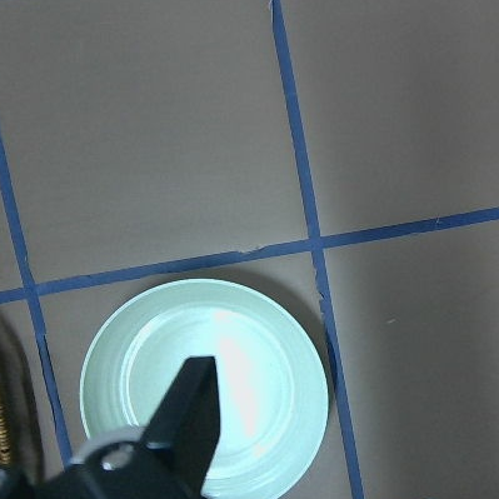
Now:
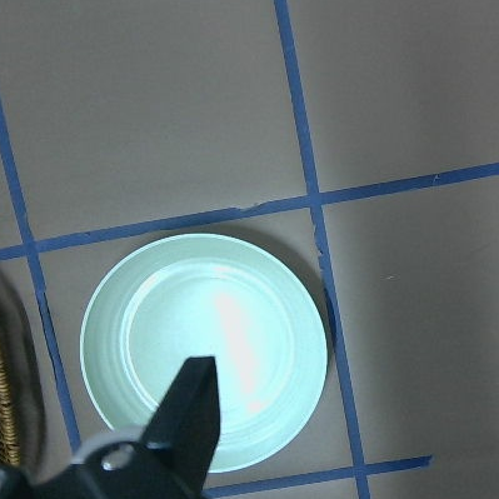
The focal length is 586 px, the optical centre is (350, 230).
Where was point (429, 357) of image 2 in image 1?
[431, 400]
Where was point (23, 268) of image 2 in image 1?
[23, 311]
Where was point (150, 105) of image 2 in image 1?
[153, 150]
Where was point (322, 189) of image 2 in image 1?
[323, 233]
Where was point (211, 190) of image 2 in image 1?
[213, 234]
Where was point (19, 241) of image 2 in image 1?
[20, 284]
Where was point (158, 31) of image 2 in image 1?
[161, 77]
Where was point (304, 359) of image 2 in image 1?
[305, 404]
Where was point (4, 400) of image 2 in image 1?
[3, 446]
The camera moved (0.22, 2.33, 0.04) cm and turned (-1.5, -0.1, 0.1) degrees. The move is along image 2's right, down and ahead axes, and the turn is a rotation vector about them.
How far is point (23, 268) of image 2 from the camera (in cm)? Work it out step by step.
In image 1: (23, 311)
Lens distortion: small
With the camera's turn undone = (23, 311) rotated by (1.5, 0.1, -0.1) degrees = (26, 296)
Disparity in y = 296 − 268 = 28 px
Pixels from centre = 296 − 230 = 66 px
Depth = (focal length × move down − pixels from centre × move ahead) / disparity = (586 × 2.33 − 66 × 0.04) / 28 = (1365.38 − 2.64) / 28 = 1362.74 / 28 = 48.7 cm
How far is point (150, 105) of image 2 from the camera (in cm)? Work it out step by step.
In image 1: (153, 150)
Lens distortion: small
With the camera's turn undone = (153, 150) rotated by (1.5, 0.1, -0.1) degrees = (153, 135)
Disparity in y = 135 − 105 = 30 px
Pixels from centre = 135 − 230 = -95 px
Depth = (focal length × move down − pixels from centre × move ahead) / disparity = (586 × 2.33 − (-95) × 0.04) / 30 = (1365.38 − (-3.8)) / 30 = 1369.18 / 30 = 45.6 cm
